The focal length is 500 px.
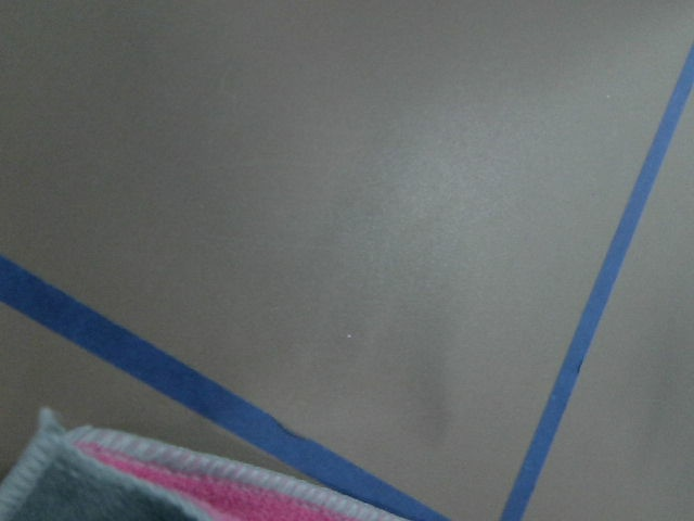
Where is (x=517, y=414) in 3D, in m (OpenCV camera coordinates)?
(0.067, 0.059, 0.198)

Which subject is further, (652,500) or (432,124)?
(652,500)

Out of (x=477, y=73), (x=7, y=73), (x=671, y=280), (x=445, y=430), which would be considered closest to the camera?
(x=7, y=73)

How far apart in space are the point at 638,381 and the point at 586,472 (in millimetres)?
49

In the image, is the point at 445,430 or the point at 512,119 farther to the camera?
the point at 512,119

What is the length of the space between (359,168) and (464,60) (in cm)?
6.8

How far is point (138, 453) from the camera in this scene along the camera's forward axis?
0.138 meters

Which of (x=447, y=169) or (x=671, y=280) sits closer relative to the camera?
(x=447, y=169)

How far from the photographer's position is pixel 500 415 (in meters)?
0.195

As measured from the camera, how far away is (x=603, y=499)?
21.1cm

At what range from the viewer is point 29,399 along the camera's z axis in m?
0.136

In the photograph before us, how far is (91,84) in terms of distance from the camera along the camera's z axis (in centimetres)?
14.9

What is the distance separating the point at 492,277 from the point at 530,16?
0.117 meters

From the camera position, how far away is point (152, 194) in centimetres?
15.3

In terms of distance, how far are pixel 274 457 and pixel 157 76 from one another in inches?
4.92

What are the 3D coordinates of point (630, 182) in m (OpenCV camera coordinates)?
(0.132, -0.037, 0.233)

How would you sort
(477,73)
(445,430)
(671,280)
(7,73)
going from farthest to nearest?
(671,280), (477,73), (445,430), (7,73)

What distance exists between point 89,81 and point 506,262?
15.9 cm

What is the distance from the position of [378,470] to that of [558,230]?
123 mm

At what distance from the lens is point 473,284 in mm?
195

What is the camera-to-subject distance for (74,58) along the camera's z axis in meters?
0.147

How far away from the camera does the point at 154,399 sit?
14.8 cm

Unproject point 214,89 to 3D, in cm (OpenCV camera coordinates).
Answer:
(-4.3, -5.6, 16.3)
